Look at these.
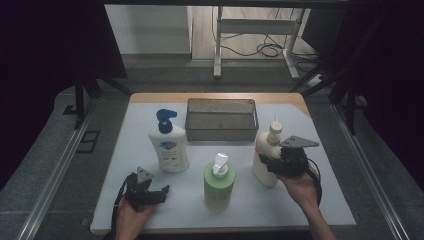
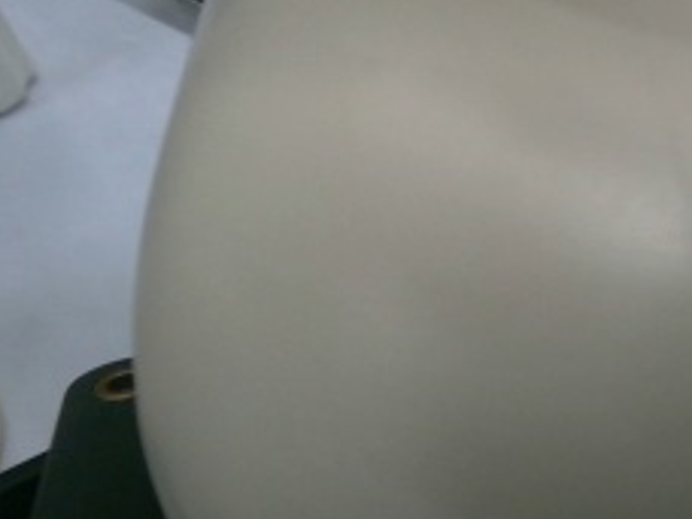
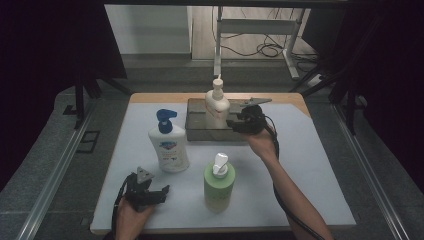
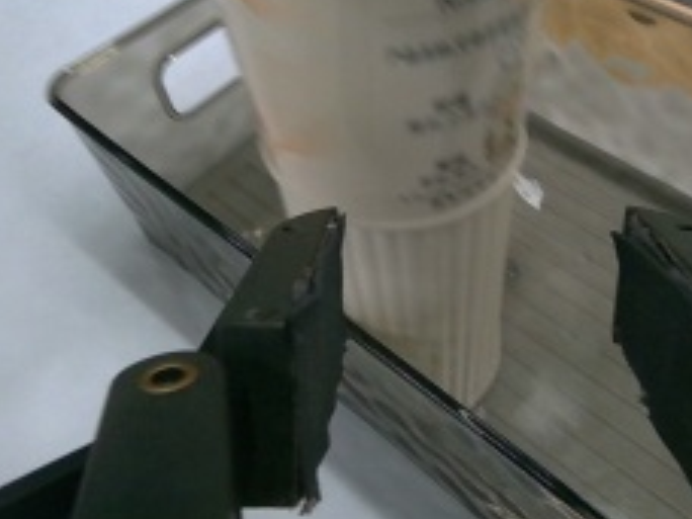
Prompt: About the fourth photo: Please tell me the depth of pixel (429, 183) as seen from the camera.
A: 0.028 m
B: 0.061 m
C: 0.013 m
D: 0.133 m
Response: D

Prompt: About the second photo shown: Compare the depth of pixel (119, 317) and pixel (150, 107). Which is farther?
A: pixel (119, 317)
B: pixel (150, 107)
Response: B

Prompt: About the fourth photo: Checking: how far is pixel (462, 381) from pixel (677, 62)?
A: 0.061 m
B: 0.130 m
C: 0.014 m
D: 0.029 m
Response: B

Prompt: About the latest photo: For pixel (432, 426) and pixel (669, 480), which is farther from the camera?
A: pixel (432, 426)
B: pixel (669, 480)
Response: B

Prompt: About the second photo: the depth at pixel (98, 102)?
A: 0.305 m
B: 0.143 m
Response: A

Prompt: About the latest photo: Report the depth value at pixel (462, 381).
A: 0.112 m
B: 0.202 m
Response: B

